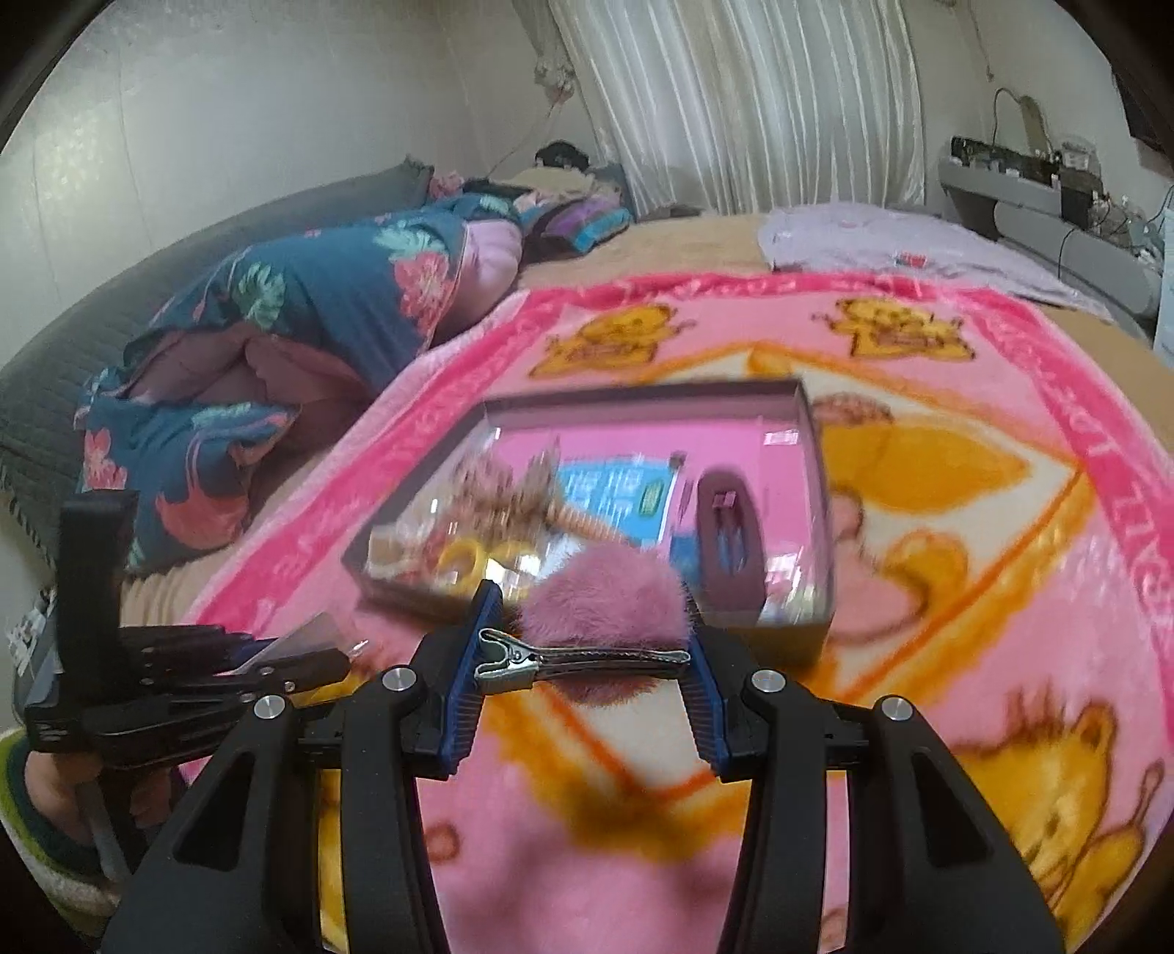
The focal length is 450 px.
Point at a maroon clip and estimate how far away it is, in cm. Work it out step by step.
Location: (727, 518)
Opposite edges: (699, 545), (762, 540)
Span in pixels = √((762 − 699)² + (545 − 540)²) = 63 px
Real span ≈ 3.2 cm
Depth = focal length × real span ÷ span in pixels = 450 × 3.2 ÷ 63 = 22.9 cm
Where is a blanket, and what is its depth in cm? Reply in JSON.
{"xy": [283, 343], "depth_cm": 51.7}
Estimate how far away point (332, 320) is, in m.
0.508
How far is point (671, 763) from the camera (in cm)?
16.6
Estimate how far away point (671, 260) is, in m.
0.919
